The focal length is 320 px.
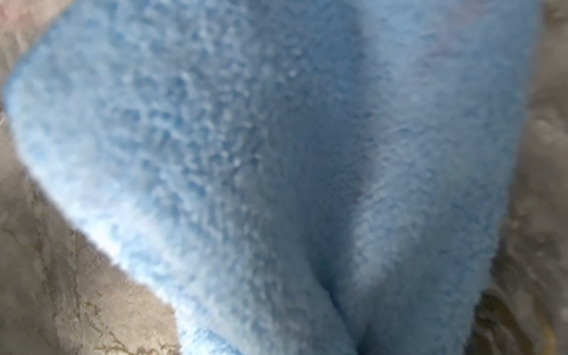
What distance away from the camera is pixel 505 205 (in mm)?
73

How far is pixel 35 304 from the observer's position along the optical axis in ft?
0.730

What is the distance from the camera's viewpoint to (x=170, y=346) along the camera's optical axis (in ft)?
0.507

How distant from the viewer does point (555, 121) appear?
6.6 centimetres

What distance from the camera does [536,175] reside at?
0.227ft

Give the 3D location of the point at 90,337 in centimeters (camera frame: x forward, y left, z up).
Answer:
(19.3, 10.5, -8.3)

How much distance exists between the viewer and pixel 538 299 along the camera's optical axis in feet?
0.236

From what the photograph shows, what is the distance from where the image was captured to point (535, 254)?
7.1 centimetres

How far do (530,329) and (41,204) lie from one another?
23.0 cm

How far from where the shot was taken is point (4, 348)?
26.2cm

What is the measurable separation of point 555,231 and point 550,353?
30mm

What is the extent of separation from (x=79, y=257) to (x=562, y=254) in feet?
0.683

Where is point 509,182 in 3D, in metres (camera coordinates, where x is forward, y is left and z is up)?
(0.072, -0.056, -0.001)

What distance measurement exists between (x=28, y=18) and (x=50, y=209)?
88 millimetres

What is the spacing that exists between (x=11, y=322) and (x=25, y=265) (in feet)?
0.189

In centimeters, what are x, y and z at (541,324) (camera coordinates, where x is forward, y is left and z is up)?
(7.2, -6.6, -3.5)

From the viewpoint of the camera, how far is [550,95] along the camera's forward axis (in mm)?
65
